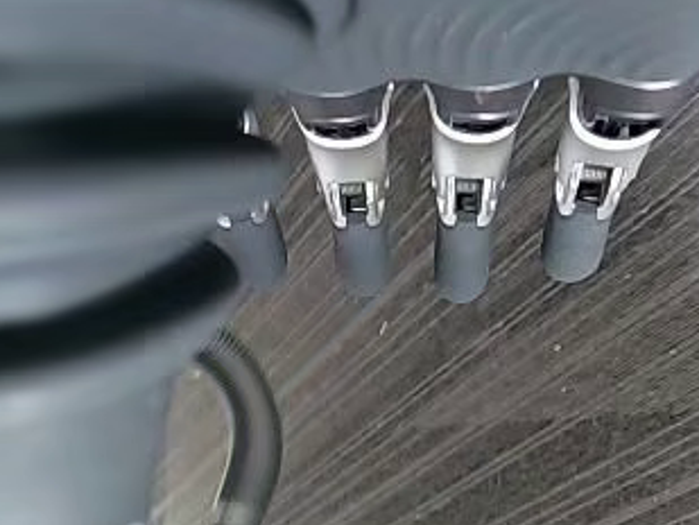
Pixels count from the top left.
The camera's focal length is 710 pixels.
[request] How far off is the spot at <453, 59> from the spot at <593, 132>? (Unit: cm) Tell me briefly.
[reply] The distance from the spot at <593, 132> to the spot at <453, 59> is 6.7 cm.
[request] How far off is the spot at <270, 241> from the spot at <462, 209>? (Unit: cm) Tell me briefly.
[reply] The distance from the spot at <462, 209> to the spot at <270, 241> is 4.7 cm.
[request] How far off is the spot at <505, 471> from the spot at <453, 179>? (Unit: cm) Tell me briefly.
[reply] The distance from the spot at <453, 179> to the spot at <505, 471> is 60.7 cm.
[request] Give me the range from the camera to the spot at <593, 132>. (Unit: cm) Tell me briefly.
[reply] From the lens, the spot at <593, 132> is about 15.1 cm away.
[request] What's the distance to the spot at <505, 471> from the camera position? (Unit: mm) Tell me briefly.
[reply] The camera is separated from the spot at <505, 471> by 711 mm.
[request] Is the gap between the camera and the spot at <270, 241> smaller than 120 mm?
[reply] no
